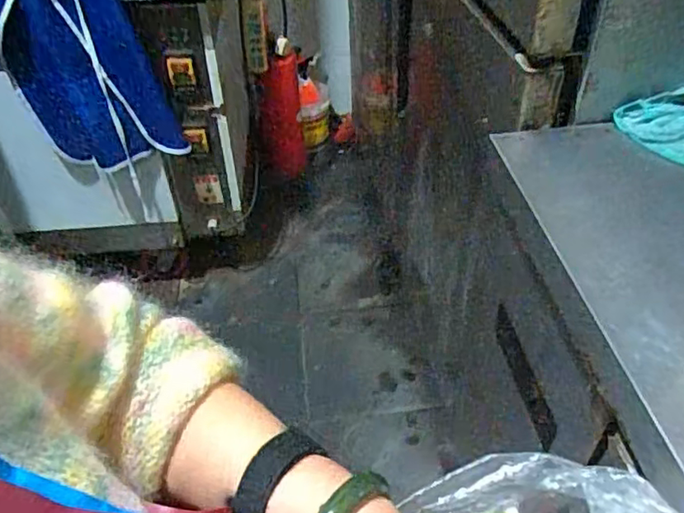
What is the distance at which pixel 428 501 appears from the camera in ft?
1.274

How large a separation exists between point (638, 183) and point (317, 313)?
1.020 meters

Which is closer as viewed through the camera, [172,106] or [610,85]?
[610,85]

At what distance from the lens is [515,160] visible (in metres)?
0.573

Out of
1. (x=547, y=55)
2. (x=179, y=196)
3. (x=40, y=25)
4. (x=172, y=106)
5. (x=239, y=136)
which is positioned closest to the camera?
(x=547, y=55)

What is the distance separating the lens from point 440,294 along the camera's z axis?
1.223 metres

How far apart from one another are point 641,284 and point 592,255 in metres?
0.041

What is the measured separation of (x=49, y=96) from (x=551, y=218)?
3.251 ft

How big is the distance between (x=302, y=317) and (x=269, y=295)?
12.7 centimetres

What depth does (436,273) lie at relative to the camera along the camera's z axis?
1.222 m

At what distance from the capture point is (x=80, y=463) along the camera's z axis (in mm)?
267

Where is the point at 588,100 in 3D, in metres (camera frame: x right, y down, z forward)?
(0.244, -0.154, 0.589)

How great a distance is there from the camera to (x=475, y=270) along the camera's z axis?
3.937ft

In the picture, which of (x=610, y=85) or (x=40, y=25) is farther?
(x=40, y=25)

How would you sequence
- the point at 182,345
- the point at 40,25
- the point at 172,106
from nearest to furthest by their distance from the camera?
the point at 182,345 → the point at 40,25 → the point at 172,106

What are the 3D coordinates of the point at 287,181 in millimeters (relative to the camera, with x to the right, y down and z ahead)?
(-160, -218, 1754)

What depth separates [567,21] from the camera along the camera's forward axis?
54.0cm

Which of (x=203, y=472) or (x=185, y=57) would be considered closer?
(x=203, y=472)

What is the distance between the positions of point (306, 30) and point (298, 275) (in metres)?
0.705

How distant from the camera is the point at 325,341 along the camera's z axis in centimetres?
142.8

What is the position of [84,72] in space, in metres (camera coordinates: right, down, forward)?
(-0.478, -0.340, 1.113)

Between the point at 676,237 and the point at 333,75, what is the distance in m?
1.479

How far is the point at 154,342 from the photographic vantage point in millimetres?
375
